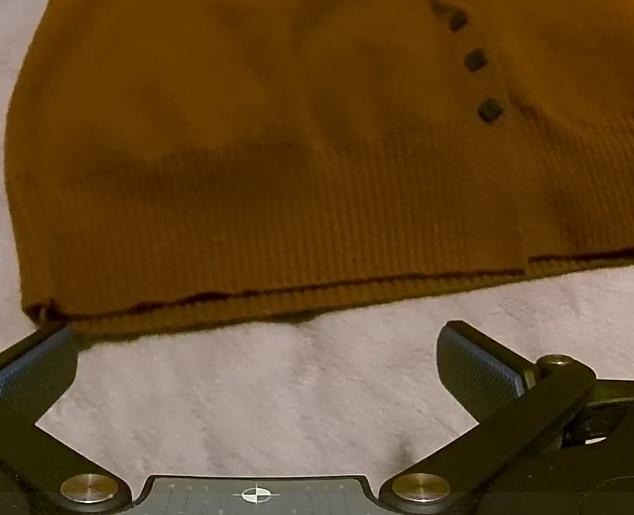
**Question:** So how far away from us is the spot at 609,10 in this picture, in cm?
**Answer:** 26.6 centimetres

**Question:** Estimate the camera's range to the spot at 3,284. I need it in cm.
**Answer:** 22.5 centimetres

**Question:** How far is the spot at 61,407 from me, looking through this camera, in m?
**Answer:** 0.206 metres

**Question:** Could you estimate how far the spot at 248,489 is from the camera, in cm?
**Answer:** 6.3 centimetres

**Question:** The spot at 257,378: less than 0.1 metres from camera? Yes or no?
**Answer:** No

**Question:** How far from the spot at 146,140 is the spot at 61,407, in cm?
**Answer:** 12.5 centimetres

